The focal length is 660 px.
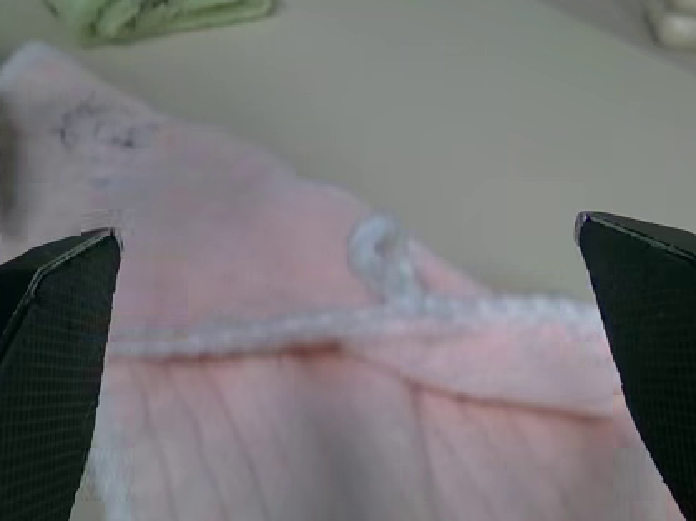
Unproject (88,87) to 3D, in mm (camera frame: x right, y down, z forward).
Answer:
(-150, -100, 363)

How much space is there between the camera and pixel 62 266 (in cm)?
7.7

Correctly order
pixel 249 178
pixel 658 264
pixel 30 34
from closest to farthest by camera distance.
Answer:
pixel 658 264
pixel 249 178
pixel 30 34

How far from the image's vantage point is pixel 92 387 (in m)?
0.09

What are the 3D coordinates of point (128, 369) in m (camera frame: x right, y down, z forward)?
(-0.075, 0.037, 0.223)

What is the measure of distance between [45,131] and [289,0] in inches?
10.19

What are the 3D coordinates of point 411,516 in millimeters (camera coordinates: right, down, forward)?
(18, 73, 197)

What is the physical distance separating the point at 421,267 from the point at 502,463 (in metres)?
0.08

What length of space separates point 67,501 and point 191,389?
14.6cm

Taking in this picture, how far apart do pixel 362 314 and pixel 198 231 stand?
86 millimetres

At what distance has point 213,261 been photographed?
0.27 m

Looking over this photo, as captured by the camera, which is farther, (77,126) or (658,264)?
(77,126)

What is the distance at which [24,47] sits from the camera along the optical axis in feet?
1.32

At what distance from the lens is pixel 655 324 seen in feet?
0.28

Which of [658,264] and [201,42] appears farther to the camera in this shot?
[201,42]

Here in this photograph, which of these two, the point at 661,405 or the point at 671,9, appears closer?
the point at 661,405

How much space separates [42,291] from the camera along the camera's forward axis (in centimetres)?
7.1

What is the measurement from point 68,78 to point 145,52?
0.06 m

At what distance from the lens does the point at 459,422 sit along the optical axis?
223mm

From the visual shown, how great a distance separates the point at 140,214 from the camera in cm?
28.4

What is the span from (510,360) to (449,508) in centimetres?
5.9

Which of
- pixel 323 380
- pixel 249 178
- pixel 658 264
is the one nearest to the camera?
pixel 658 264

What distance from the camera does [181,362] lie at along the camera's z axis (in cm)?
22.7
